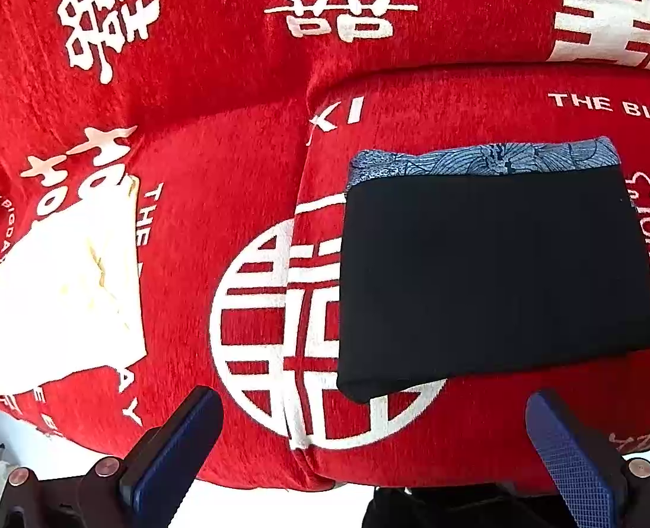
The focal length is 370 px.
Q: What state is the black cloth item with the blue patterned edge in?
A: It's folded into a flat, roughly rectangular shape.
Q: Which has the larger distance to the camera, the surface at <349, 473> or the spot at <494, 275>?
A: surface at <349, 473>
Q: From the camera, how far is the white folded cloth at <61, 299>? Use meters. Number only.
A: 0.468
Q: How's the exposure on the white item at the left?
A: It's overexposed, with most of its surface detail blown out.
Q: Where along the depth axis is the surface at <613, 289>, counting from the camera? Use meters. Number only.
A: 0.218
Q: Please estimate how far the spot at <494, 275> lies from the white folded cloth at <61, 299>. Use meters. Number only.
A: 0.589
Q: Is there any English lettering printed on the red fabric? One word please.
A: Yes
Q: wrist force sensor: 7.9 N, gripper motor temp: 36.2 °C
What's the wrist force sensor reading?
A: 7.9 N
